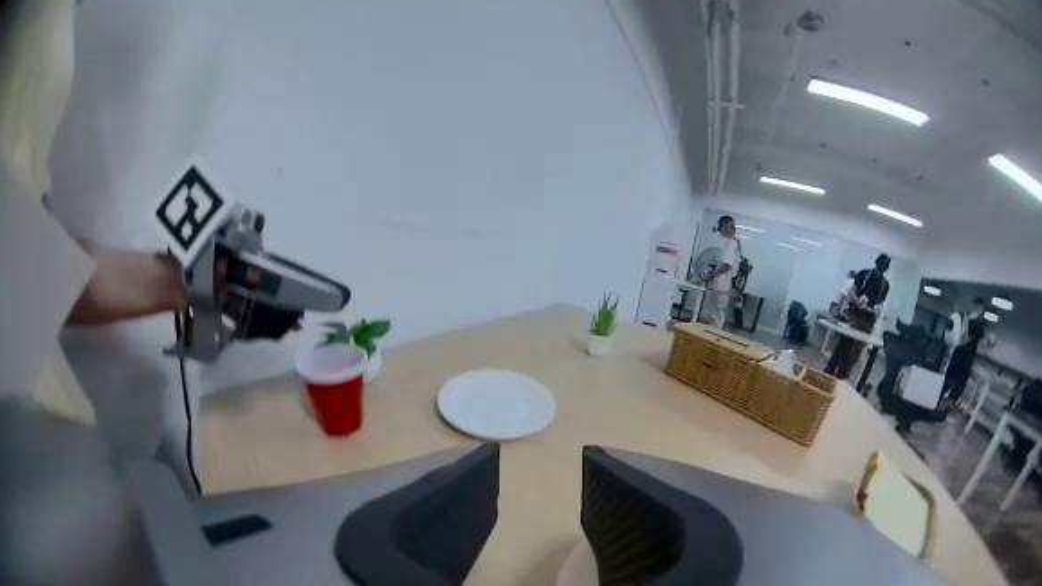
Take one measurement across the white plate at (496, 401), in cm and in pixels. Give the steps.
True span ≈ 15.7 cm
Opposite edges: (437, 404), (554, 404)
Span in pixels = 554 - 437 = 117 px
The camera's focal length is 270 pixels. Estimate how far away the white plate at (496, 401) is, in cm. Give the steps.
Depth = focal length × true span / span in pixels = 270 × 15.7 / 117 = 36.2 cm
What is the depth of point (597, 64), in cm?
90.4
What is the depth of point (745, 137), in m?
3.191
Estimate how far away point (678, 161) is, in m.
2.888
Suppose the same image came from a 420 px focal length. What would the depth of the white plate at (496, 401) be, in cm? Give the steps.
Depth = focal length × true span / span in pixels = 420 × 15.7 / 117 = 56.4 cm
